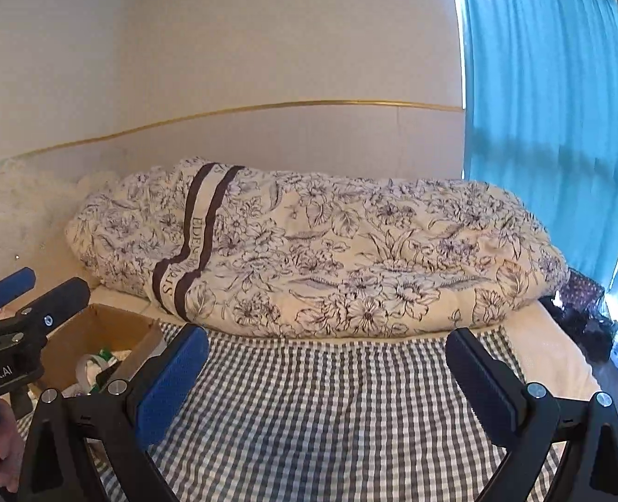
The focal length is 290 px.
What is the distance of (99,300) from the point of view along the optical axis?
0.78 metres

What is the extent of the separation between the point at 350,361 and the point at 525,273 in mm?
458

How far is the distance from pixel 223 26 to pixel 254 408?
1.61 metres

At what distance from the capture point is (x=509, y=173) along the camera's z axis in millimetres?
1148

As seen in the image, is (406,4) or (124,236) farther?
(406,4)

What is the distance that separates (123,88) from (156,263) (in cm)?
140.9

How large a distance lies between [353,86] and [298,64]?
0.925ft

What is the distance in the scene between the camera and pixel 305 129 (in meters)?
1.23

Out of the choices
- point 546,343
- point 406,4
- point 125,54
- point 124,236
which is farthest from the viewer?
point 125,54

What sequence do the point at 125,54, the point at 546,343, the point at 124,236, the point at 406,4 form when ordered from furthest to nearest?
the point at 125,54 > the point at 406,4 > the point at 124,236 > the point at 546,343

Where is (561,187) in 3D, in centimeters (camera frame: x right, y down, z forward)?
(139.3, -35.0, 109.5)

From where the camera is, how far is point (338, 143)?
1.22m

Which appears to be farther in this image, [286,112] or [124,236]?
[286,112]

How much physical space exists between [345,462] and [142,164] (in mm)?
1723

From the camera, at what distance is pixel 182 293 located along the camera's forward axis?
2.196 feet

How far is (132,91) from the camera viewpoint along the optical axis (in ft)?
4.25

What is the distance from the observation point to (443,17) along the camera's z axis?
0.88 m

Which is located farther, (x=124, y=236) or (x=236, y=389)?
(x=124, y=236)

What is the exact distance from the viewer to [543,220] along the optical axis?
119.3cm

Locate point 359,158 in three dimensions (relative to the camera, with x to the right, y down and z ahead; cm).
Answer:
(22.4, -41.5, 122.9)

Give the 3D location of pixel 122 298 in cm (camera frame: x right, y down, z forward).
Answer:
(-62.8, 16.0, 80.3)

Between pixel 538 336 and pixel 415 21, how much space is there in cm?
133.4

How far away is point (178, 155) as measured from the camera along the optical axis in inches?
54.17
